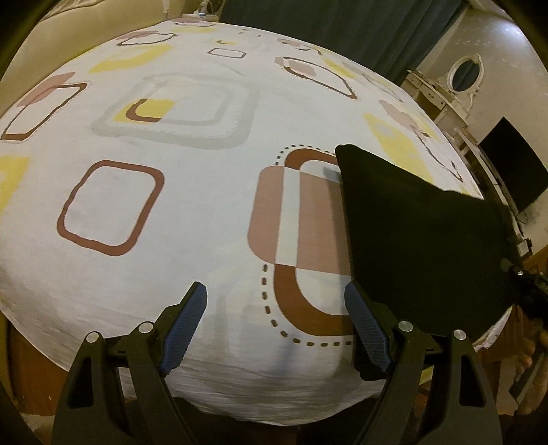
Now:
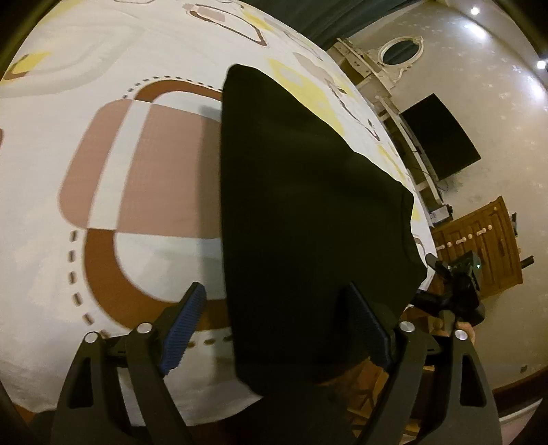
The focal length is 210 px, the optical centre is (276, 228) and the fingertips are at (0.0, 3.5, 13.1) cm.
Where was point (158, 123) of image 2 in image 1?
[309, 189]
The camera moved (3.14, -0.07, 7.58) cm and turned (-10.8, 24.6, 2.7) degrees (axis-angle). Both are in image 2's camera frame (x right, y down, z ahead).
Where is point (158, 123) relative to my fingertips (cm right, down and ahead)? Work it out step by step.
Same point in image 1: (309, 189)
Lens distortion: too large to triangulate
Estimated depth ≈ 13.0 cm
Right of the camera ≈ -9.2 cm
Down from the camera ≈ -8.2 cm
From the fingertips = (right, down, depth) - fingertips = (-9.2, -8.2, 13.0) - (0.0, 3.5, 13.1) = (-9.2, -11.7, -0.1) cm
Between the fingers? no
